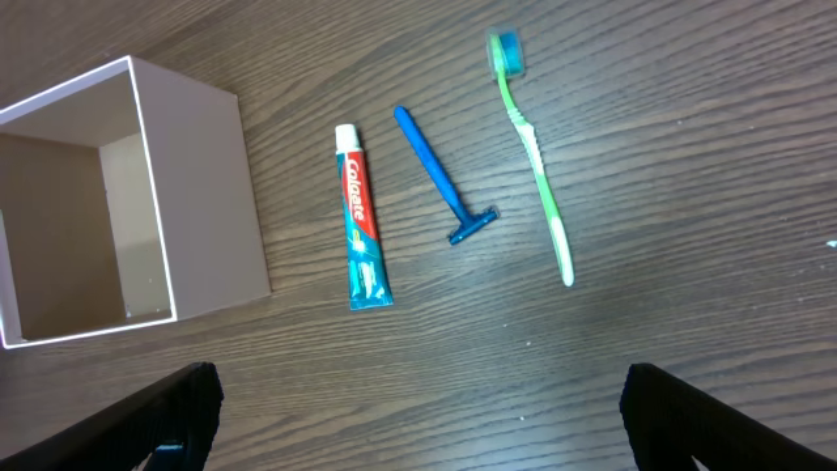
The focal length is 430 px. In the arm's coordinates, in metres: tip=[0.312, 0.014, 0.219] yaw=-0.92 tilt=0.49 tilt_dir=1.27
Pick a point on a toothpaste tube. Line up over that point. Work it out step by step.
Toothpaste tube: pixel (360, 215)
Going straight down, the gripper lands at: (506, 270)
Offset right in the picture ≈ -0.112 m
Offset up in the picture ≈ 0.040 m
Picture right, in the arm's axes = (cos(yaw), sin(yaw)) = (cos(-0.92), sin(-0.92)) = (0.606, -0.796)
Picture up, in the arm's axes = (-sin(yaw), cos(yaw)) = (0.796, 0.606)
Move = offset right × picture right + offset up × picture up = -0.112 × (0.606, -0.796) + 0.040 × (0.796, 0.606) = (-0.036, 0.113) m
New position = tip + move = (0.312, 0.014) + (-0.036, 0.113) = (0.276, 0.127) m
Distance to move = √((-0.036)² + 0.113²) = 0.119 m
Lined up before the move (within 0.02 m)? 0.119 ≥ 0.02, so no
